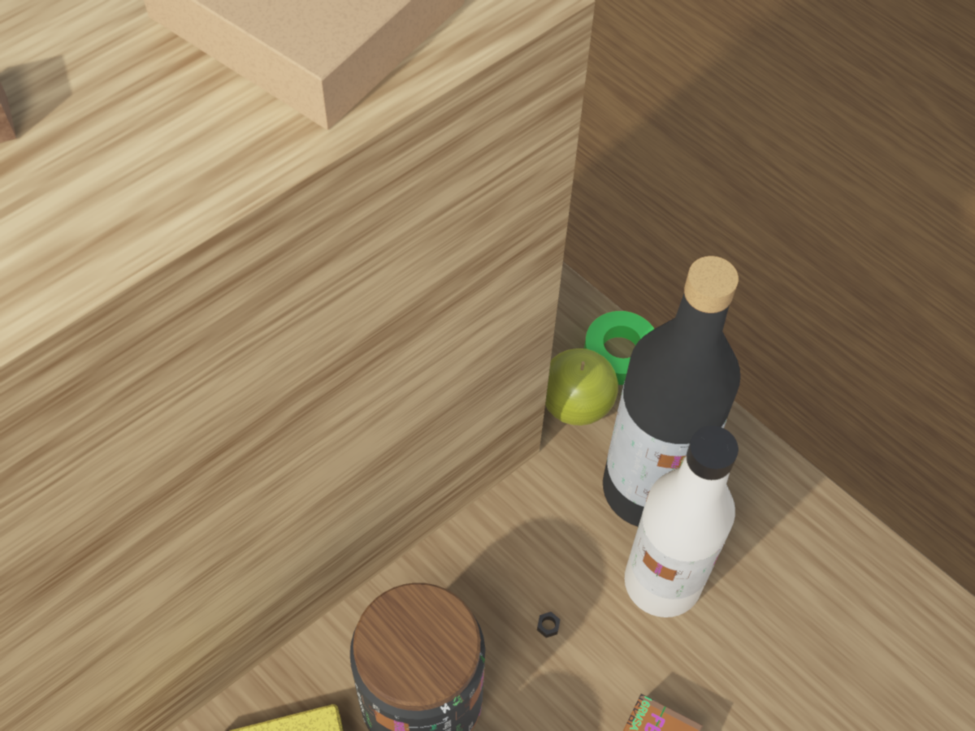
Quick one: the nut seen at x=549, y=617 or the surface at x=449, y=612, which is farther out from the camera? The nut seen at x=549, y=617 is deeper.
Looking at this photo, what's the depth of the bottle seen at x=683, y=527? 34.3 inches from the camera.
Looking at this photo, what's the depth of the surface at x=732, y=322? Looks like 83.3 inches.
